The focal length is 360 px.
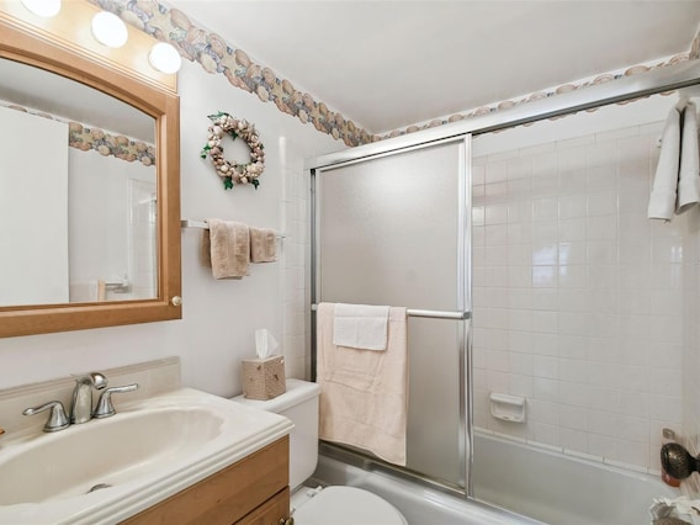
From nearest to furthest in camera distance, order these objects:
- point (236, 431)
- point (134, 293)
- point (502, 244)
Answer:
point (236, 431) < point (134, 293) < point (502, 244)

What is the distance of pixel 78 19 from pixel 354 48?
1.05m

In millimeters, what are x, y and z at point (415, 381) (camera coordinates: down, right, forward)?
(560, 310, 1706)

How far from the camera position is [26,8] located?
922 mm

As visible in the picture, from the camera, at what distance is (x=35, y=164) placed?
96cm

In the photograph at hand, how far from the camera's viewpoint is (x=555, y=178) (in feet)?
6.73

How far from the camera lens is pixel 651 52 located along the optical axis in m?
1.69

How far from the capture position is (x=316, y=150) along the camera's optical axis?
2.06 metres

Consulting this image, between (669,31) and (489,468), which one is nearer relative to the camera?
(669,31)

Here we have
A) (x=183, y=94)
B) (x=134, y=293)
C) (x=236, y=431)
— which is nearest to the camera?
(x=236, y=431)

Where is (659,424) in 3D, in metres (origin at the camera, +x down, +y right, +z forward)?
(0.79, 1.51, 1.78)

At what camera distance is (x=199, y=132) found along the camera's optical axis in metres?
1.43

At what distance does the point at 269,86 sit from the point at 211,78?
349 millimetres

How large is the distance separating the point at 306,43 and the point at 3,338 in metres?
1.53

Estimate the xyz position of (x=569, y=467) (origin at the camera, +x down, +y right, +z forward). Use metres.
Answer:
(1.08, 1.16, 1.92)

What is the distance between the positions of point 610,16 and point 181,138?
1.76m

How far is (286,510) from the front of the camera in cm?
102

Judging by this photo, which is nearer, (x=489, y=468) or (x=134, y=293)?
(x=134, y=293)

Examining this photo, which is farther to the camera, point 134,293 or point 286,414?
point 286,414

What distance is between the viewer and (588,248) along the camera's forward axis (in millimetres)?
1958

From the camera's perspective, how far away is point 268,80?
1766 millimetres

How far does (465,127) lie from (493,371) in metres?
1.48

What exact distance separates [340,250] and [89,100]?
3.87 feet
